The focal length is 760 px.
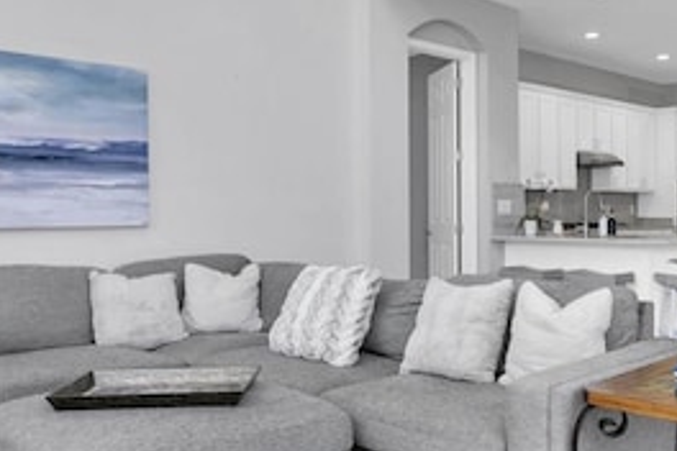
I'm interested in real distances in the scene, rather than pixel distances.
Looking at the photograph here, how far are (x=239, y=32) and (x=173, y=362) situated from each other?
2323 millimetres

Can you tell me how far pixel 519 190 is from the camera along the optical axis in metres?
6.52

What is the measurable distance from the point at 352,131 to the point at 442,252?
1.54 m

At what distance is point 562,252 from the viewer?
596 centimetres

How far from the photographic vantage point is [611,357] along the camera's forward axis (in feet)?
7.96

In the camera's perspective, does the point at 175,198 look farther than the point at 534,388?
Yes

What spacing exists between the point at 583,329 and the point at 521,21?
16.4 feet

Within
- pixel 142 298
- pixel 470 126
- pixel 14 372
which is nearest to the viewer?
pixel 14 372

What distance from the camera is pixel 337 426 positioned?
267 cm

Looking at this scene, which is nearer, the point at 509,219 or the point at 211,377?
the point at 211,377

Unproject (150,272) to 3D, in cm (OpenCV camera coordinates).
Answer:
(-100, 26, 442)

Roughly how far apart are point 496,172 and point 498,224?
438 mm

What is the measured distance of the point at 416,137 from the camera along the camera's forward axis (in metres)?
7.25

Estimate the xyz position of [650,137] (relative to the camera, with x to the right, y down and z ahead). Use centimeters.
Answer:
(403, -114, 925)

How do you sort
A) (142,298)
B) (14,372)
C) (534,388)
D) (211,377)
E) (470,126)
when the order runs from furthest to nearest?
(470,126), (142,298), (14,372), (211,377), (534,388)

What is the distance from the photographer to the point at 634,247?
18.1ft

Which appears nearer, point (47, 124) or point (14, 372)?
point (14, 372)

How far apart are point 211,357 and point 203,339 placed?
38 cm

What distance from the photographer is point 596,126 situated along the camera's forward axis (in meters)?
8.54

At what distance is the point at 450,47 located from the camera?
20.5 ft

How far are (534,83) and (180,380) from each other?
6.42 meters

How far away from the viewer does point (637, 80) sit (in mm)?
9565

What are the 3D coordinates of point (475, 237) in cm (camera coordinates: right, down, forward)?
(116, 9, 619)
